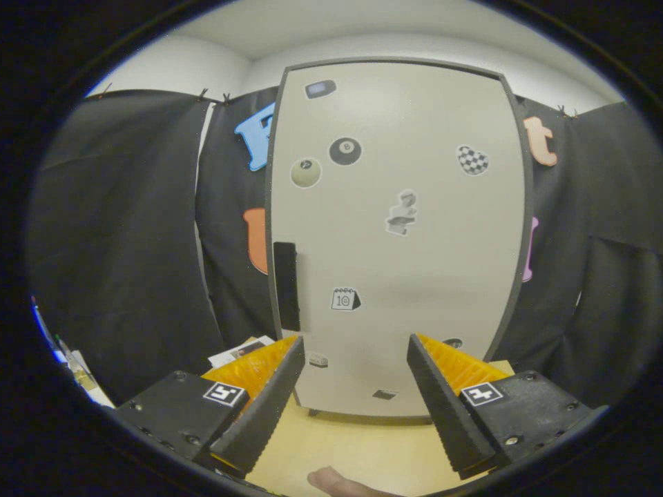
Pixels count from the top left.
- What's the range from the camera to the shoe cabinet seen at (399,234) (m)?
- 0.285 m
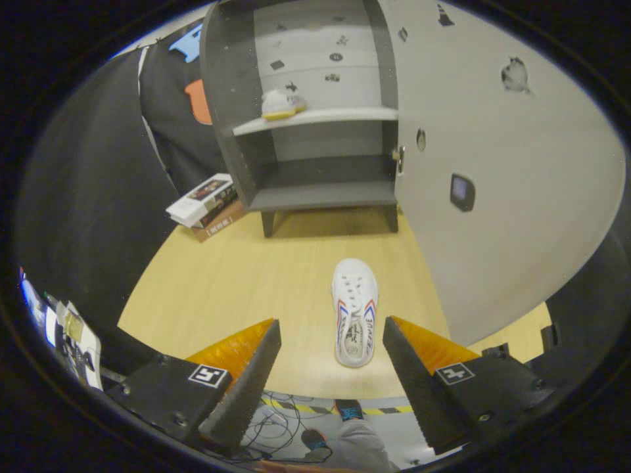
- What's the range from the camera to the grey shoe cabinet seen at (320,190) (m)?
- 0.499 m
